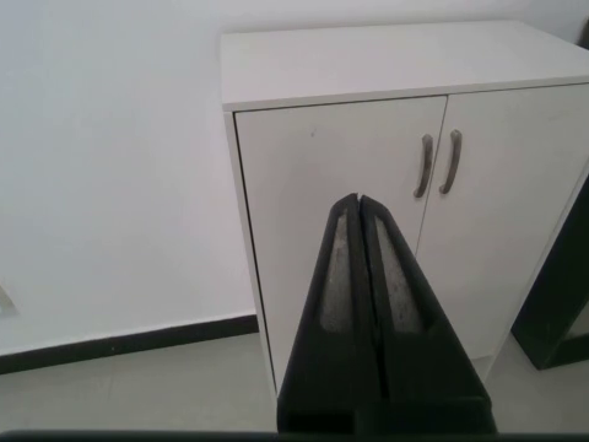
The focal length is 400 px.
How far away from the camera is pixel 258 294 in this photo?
0.568m

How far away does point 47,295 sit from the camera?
0.893m

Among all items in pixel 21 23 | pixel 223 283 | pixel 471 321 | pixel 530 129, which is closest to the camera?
pixel 530 129

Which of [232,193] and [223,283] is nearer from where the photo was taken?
[232,193]

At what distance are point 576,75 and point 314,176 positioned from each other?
12.82 inches

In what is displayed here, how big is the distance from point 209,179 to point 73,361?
622mm

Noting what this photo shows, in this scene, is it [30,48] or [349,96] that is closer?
[349,96]

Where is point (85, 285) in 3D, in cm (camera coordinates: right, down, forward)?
(-44.1, 13.7, 89.1)

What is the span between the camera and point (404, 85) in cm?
42.9

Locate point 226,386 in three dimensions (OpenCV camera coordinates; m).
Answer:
(-0.159, 0.390, 0.964)

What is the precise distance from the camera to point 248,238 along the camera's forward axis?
49.9cm

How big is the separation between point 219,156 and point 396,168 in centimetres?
36.7

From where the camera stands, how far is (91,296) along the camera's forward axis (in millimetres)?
915

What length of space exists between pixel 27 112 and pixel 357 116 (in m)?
0.528

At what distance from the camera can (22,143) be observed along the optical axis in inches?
26.86

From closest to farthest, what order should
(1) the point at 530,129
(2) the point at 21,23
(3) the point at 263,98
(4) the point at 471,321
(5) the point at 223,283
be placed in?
(3) the point at 263,98 → (1) the point at 530,129 → (2) the point at 21,23 → (4) the point at 471,321 → (5) the point at 223,283

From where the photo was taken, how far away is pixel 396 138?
0.456m

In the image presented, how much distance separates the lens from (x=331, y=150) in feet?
1.474

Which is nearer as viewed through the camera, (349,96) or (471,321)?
(349,96)

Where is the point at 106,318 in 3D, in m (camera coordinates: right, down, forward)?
(-0.431, 0.225, 0.964)

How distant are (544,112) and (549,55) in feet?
0.313

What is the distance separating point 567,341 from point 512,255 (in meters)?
0.425

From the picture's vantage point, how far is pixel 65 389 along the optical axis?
981 mm
